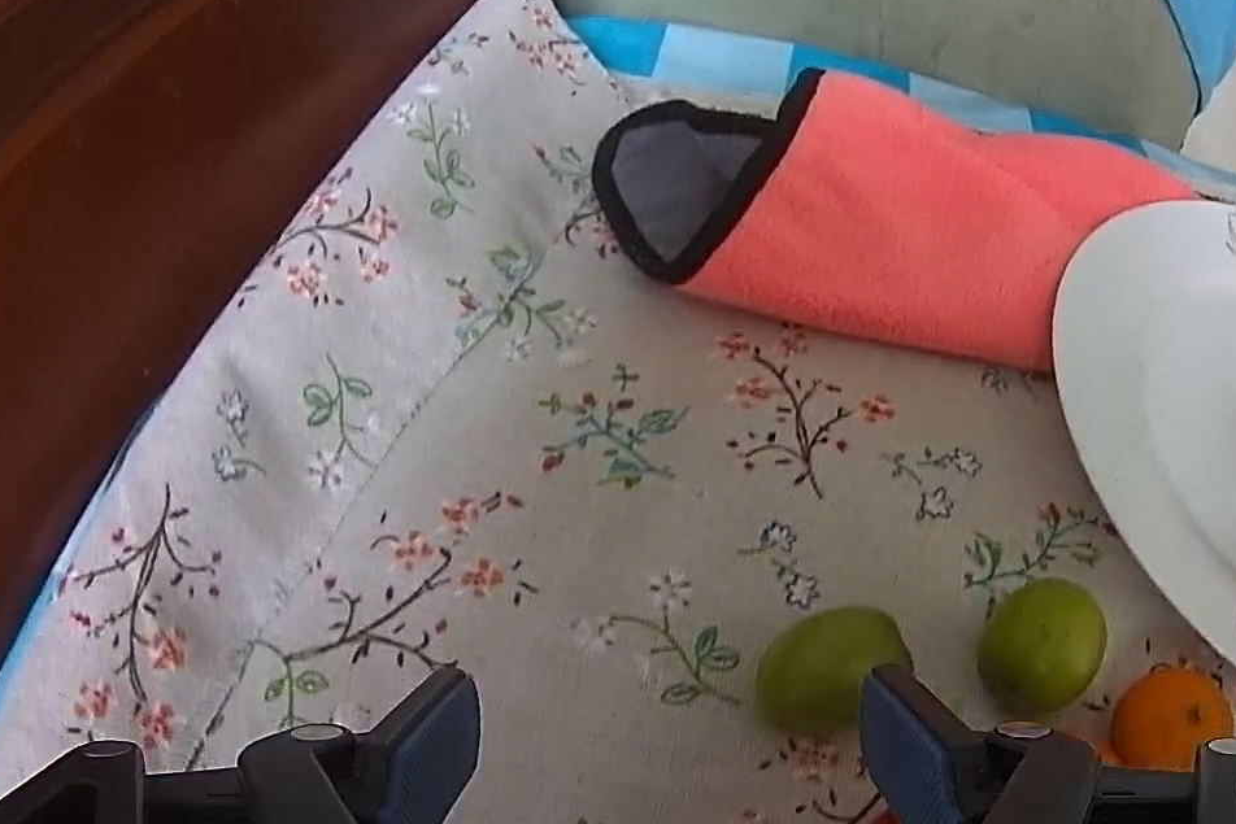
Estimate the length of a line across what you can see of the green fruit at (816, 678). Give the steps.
True size ≈ 3.5 cm
Endpoints: (772, 727), (880, 611)
Size in pixels = √((880 - 772)² + (727 - 611)²) = 158 px
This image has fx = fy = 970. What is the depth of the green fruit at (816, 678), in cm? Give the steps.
Distance = focal length × true size / size in pixels = 970 × 3.5 / 158 = 21.5 cm
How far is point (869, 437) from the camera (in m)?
0.270
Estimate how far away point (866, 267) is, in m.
0.281
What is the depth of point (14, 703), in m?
0.173
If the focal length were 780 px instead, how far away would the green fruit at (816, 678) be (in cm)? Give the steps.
Distance = focal length × true size / size in pixels = 780 × 3.5 / 158 = 17.3 cm
